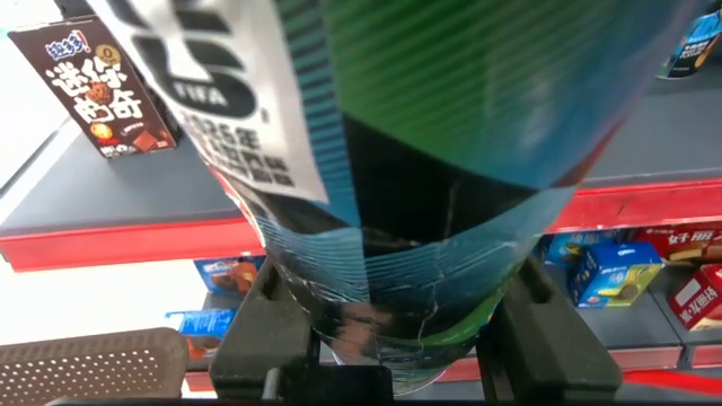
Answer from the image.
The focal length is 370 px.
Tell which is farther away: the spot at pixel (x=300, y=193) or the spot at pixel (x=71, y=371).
The spot at pixel (x=71, y=371).
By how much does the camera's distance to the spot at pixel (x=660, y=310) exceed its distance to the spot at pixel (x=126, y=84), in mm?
About 297 millimeters.
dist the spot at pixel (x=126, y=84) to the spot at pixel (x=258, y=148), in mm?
About 384 millimeters.
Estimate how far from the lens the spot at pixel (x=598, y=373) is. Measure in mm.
About 60 millimeters.
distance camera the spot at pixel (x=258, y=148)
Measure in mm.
About 37 millimeters.
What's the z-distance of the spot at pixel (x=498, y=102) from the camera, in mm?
About 32 millimeters.
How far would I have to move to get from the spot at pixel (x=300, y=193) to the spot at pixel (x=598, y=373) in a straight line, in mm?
About 57 millimeters.
